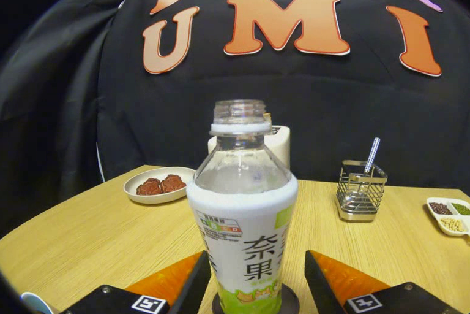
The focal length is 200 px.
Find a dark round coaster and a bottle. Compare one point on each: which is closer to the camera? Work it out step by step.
Dark round coaster: at (286, 312), depth ~ 14.5 cm
Bottle: at (243, 188), depth ~ 8.4 cm
Compare the depths: 8.4 < 14.5
Closer to the camera: bottle
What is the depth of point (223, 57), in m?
0.47
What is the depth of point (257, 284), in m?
0.11
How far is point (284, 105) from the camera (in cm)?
47.4
